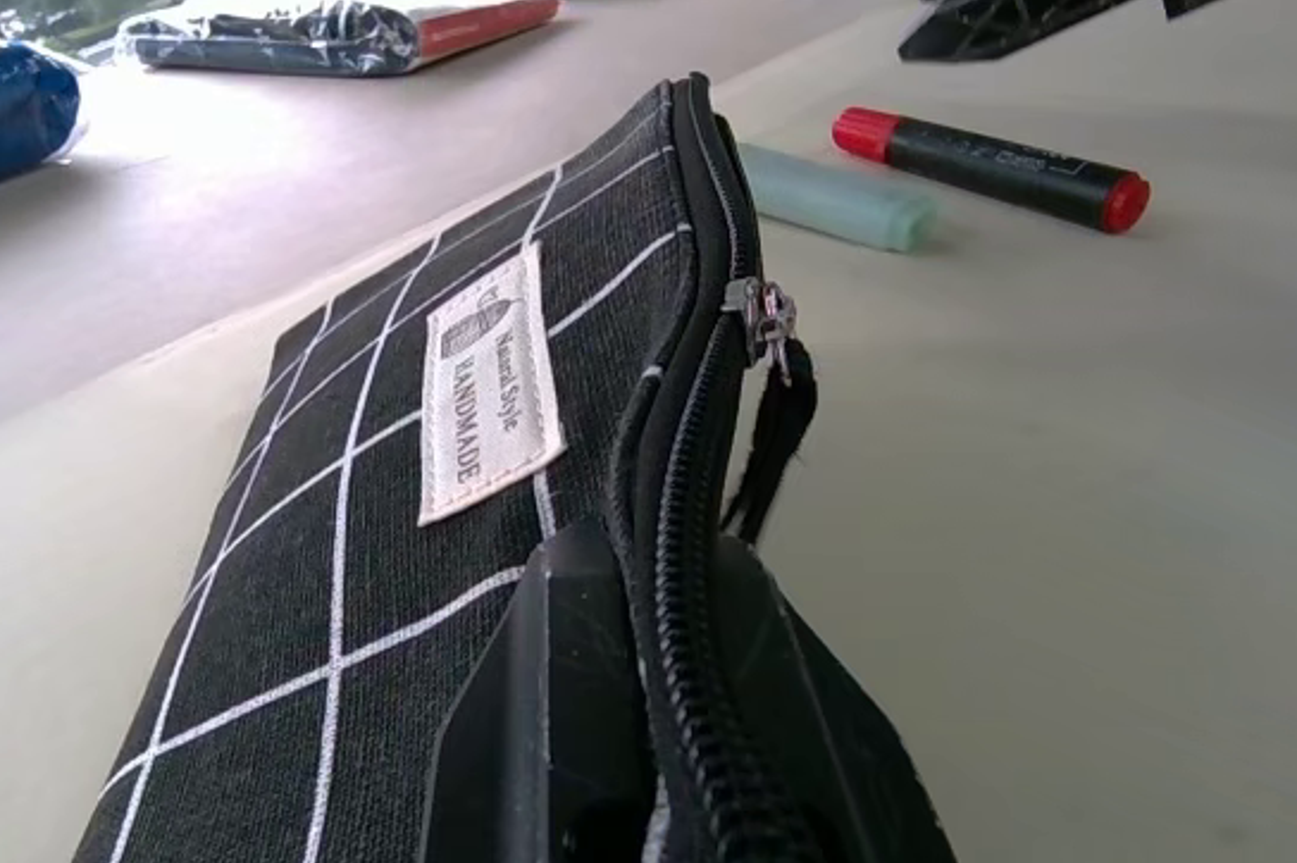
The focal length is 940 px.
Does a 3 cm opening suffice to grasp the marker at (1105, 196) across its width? Yes.
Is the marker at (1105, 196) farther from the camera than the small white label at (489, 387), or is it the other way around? As for the marker at (1105, 196) and the small white label at (489, 387), the farther away is the marker.
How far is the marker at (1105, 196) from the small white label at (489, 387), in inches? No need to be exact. The marker at (1105, 196) and the small white label at (489, 387) are 9 in apart.
